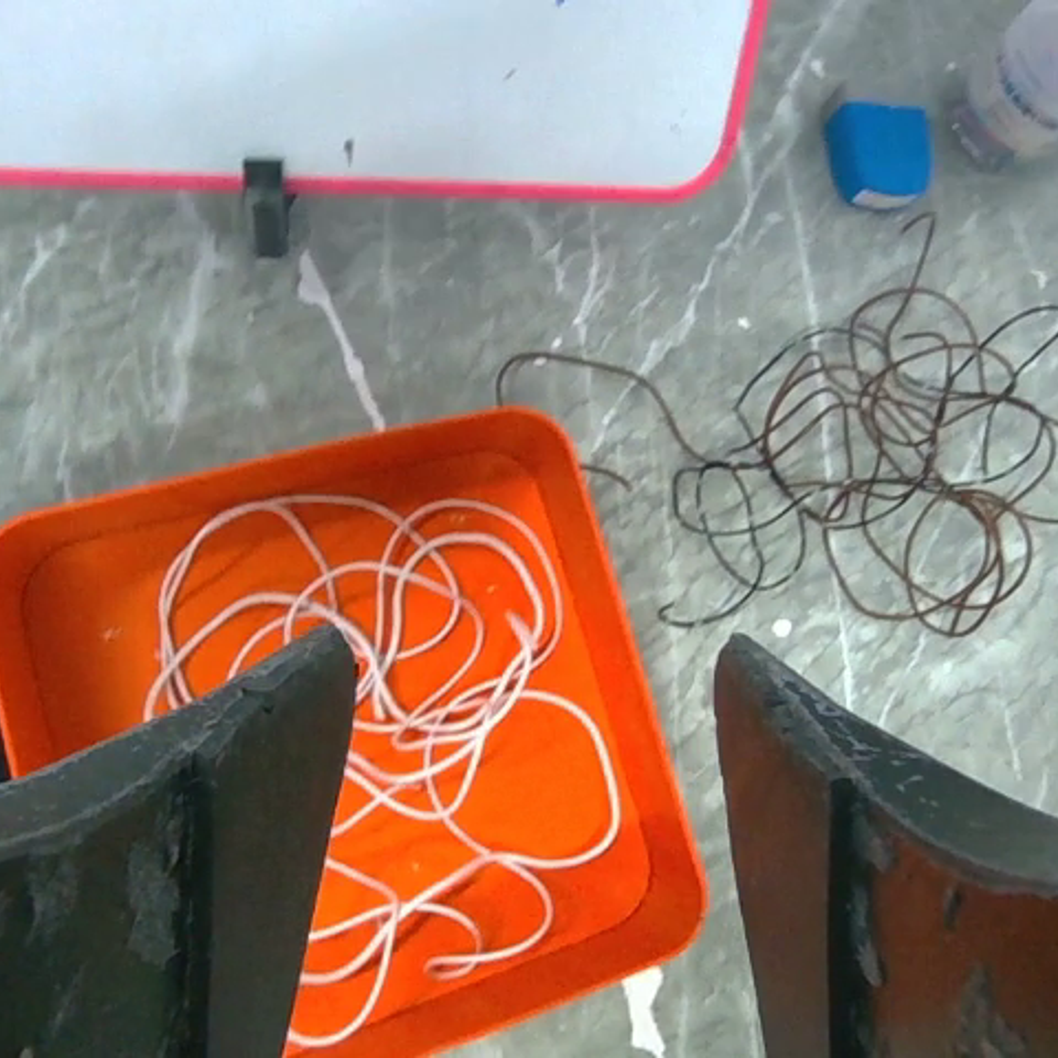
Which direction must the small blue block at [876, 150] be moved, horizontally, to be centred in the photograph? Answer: left
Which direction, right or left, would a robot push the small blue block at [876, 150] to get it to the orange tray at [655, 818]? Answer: left
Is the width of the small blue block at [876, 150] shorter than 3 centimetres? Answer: no
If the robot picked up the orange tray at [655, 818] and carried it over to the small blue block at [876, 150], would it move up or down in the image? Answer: up
